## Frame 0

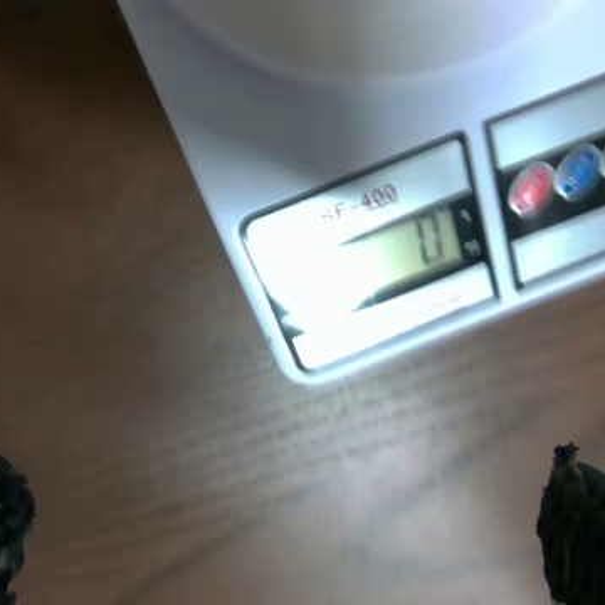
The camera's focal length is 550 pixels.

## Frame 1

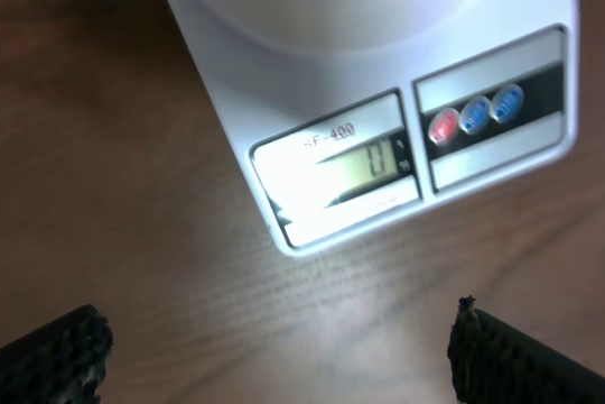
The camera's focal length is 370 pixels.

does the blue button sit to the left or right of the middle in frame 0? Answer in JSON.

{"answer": "right"}

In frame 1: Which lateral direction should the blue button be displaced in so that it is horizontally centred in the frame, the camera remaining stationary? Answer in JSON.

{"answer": "left"}

